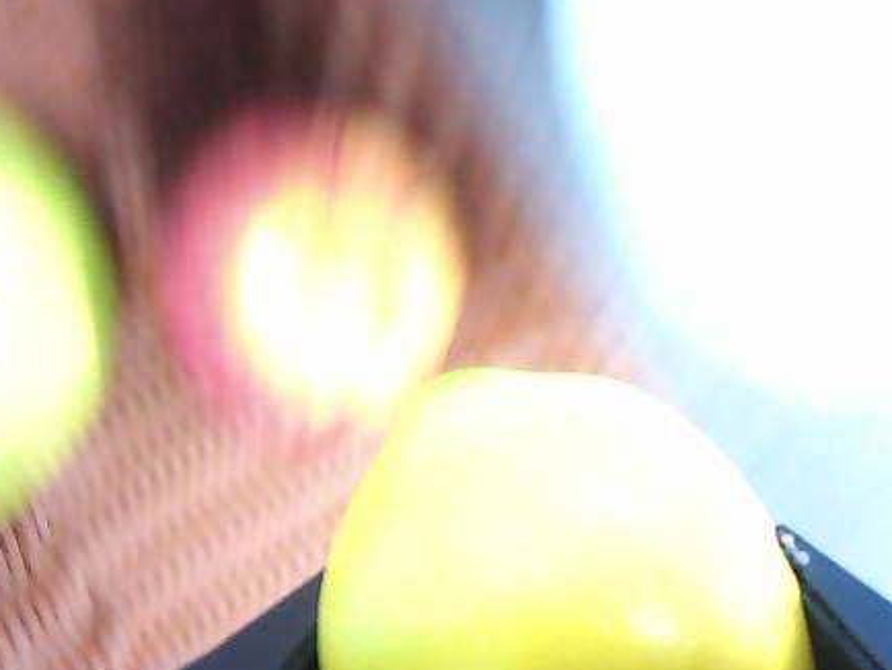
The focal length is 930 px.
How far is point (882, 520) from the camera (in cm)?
33.3
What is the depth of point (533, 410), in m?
0.104
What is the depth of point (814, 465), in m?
0.326
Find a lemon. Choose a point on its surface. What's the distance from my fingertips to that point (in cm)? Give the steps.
Where the fingertips would meet: pixel (580, 562), depth ≈ 13.3 cm
Lemon: pixel (566, 629), depth ≈ 8.6 cm
Ahead = object depth - fingertip depth = 8.6 - 13.3 = -4.7 cm
Right of the fingertips ≈ -0.1 cm
Down from the fingertips ≈ -0.3 cm
Total distance = √(ahead² + right² + down²) = √((-4.7)² + (-0.1)² + (-0.3)²) = 4.7 cm
